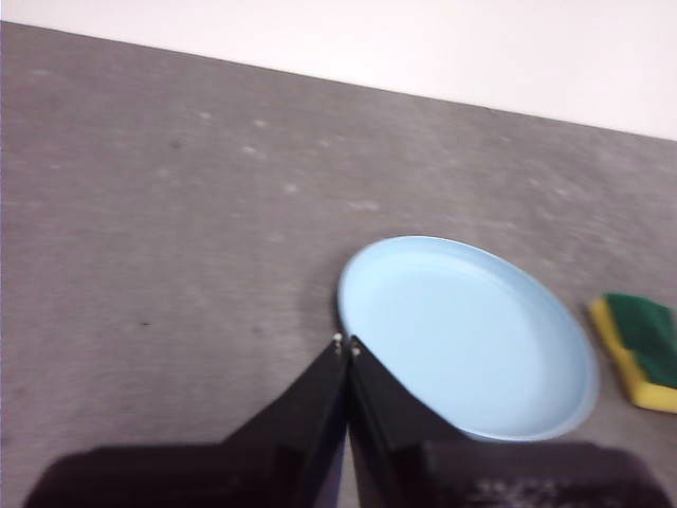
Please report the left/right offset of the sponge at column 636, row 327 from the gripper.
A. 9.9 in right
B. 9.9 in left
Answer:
A.
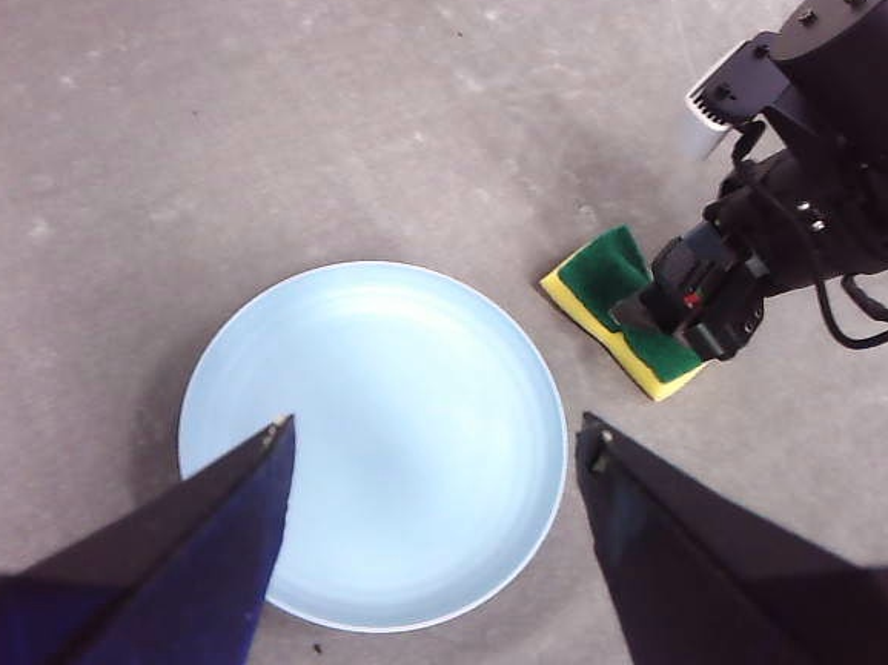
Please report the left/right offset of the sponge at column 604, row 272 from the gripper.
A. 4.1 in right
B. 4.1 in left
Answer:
A.
